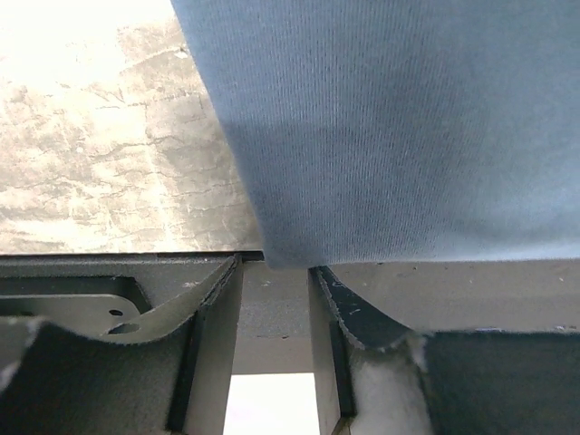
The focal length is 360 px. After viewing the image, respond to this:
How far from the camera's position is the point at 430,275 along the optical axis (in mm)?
162

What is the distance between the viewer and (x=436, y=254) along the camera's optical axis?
13.2cm

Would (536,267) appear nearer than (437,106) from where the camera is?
No

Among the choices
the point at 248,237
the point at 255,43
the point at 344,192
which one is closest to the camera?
the point at 255,43

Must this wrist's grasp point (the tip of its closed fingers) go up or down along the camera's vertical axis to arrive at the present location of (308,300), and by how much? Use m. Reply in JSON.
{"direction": "down", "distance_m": 0.021}

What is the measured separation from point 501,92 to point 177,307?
3.99 inches

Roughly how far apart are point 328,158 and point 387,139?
0.058 feet

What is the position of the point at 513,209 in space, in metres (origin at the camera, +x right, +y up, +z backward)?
(0.075, 0.003, -0.117)

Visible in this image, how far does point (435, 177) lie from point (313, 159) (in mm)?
39

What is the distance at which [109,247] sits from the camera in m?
0.145

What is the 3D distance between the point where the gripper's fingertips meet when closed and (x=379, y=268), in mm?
47

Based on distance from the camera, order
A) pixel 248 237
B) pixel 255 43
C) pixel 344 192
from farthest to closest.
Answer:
pixel 248 237 → pixel 344 192 → pixel 255 43

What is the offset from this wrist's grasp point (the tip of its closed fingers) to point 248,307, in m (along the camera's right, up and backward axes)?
(-0.014, -0.026, -0.026)

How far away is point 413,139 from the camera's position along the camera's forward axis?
0.334 ft

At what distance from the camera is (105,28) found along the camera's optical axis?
0.085 meters

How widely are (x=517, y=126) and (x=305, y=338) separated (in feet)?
0.477

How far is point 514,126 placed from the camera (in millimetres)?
99

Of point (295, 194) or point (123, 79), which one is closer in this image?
point (123, 79)

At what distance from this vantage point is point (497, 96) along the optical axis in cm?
9.4

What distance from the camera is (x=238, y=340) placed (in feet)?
0.645

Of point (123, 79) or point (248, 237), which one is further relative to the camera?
point (248, 237)

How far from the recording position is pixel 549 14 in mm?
82

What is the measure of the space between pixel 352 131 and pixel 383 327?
5.4 cm

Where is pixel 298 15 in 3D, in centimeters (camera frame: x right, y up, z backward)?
(0.2, 4.7, -8.2)

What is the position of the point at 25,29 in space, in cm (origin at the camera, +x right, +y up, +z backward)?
(-6.3, 4.6, -8.4)

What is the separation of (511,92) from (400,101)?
0.030 meters

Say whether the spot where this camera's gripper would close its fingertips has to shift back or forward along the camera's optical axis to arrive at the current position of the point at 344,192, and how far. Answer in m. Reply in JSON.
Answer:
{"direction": "back", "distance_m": 0.035}
